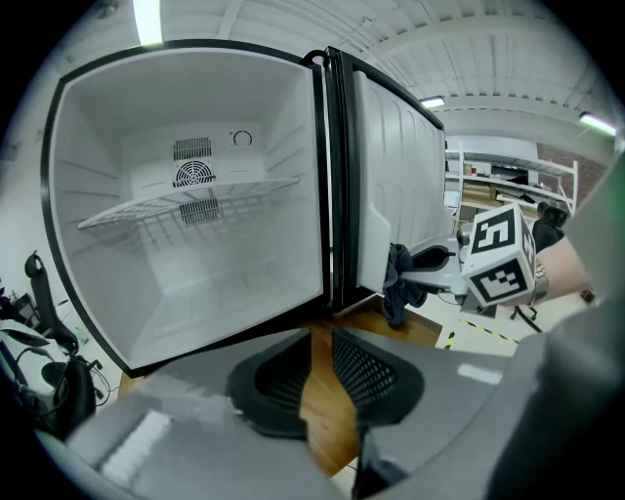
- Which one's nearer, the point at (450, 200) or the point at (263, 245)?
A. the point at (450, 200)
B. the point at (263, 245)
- B.
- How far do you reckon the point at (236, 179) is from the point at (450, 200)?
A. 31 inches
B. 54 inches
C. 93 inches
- C.
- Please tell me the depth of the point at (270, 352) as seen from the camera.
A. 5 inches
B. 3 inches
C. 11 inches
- B.
